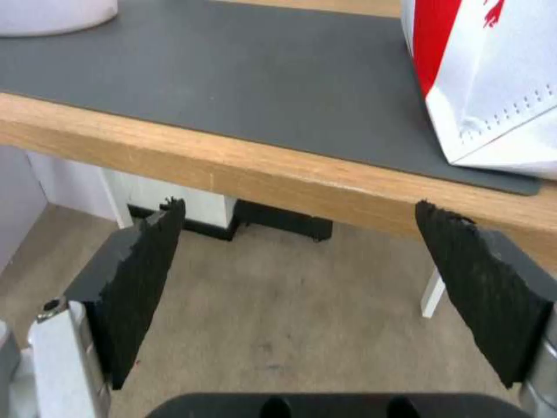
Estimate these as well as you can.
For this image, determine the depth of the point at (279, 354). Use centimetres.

About 97.4 cm.

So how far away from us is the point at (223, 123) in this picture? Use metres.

About 0.239 m.

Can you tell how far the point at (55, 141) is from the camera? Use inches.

About 9.3 in.

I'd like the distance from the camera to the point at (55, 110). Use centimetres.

About 25.2 cm.

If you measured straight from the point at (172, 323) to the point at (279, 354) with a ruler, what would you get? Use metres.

About 0.396 m.

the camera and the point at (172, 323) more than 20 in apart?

Yes.

